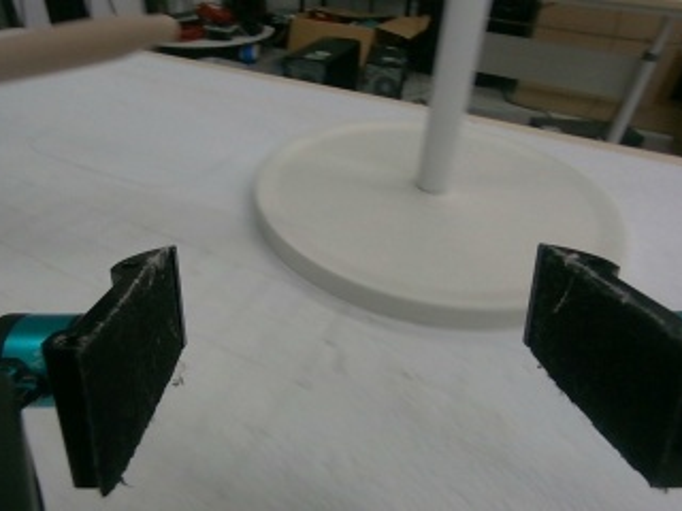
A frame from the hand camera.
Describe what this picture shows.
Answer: Two black gripper jaws are open above a whitish surface, facing a round off-white base with a white pole rising from it, with a cluttered room behind.
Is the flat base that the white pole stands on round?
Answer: Yes, the base is round.
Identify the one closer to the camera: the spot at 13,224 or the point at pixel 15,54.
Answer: point at pixel 15,54
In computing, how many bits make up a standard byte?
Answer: Eight bits
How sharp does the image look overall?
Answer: It looks rather soft and slightly blurry.
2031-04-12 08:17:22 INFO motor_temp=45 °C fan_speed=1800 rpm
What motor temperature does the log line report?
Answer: 45 °C
